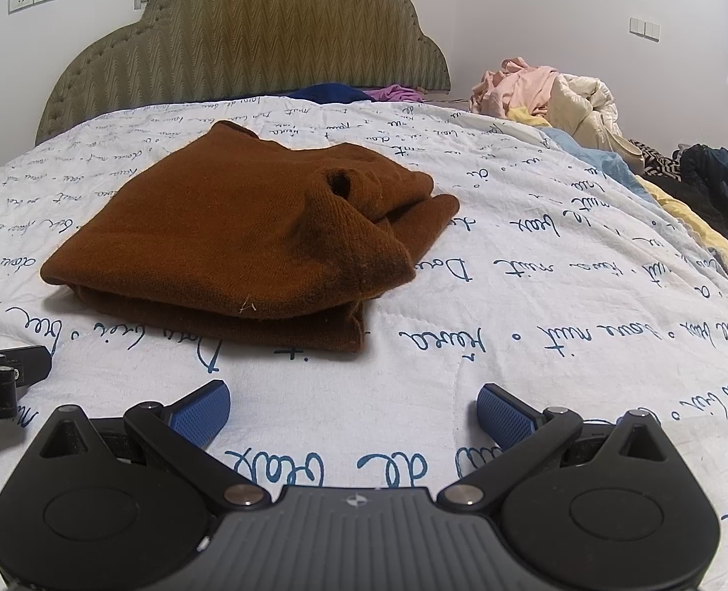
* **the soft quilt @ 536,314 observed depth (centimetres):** 19.9
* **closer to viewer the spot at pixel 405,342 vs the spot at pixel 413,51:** spot at pixel 405,342
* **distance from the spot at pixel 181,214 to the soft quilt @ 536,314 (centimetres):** 21.4
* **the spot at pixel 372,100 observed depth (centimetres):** 107.8
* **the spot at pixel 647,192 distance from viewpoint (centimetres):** 43.9
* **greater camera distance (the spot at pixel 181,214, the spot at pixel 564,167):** spot at pixel 564,167
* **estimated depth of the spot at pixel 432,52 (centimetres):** 182.0
